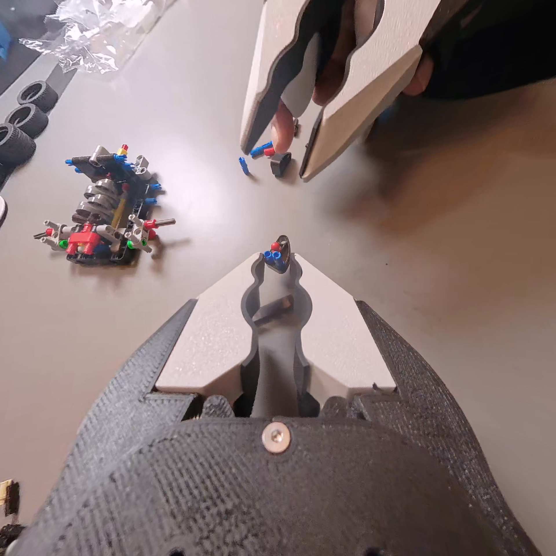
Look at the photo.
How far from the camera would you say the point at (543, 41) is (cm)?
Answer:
The camera is 17.2 cm from the point at (543, 41).
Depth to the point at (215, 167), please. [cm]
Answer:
It's roughly 21.5 cm from the lens.
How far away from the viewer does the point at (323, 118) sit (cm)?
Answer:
Roughly 9.9 cm from the viewpoint.
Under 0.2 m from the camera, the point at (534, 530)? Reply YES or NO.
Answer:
YES
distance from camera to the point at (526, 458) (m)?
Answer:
Roughly 0.114 m.
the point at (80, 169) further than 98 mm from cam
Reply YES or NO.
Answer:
YES
